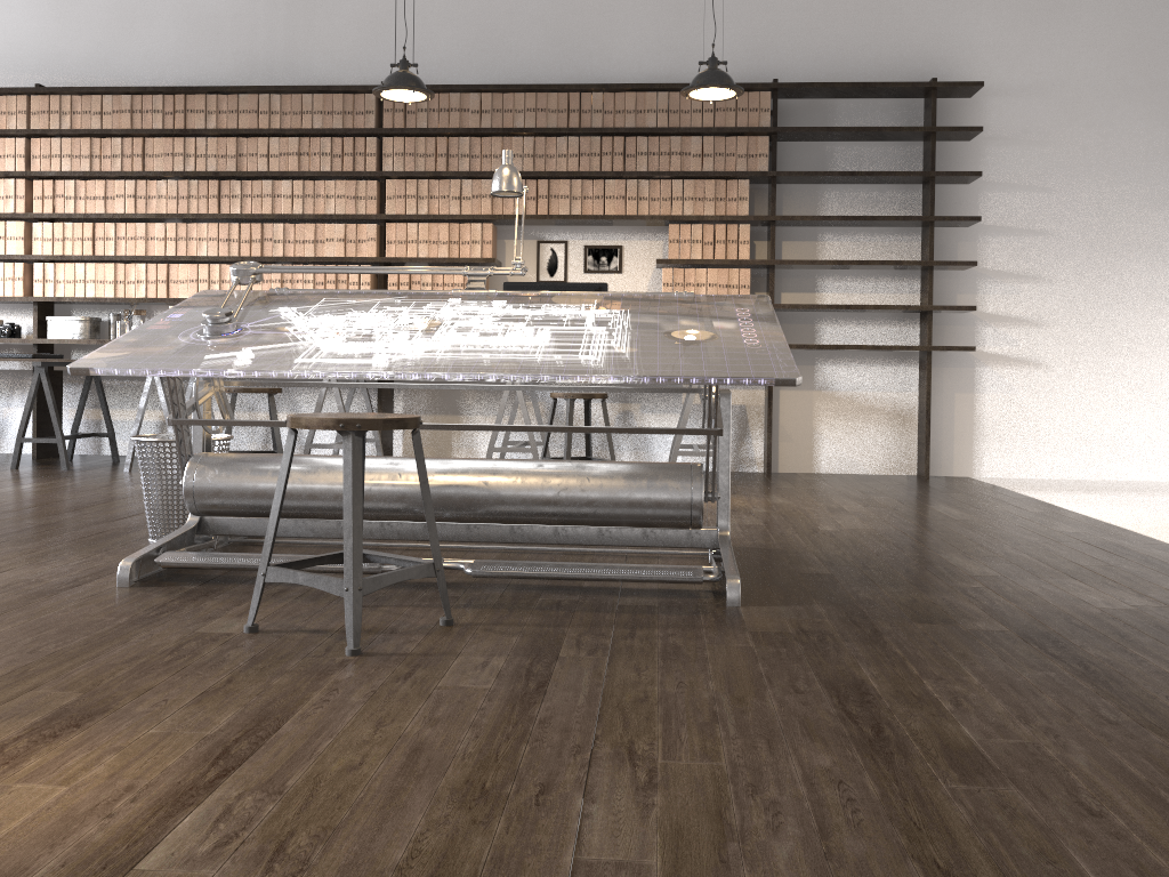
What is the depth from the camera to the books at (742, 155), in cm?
636.6
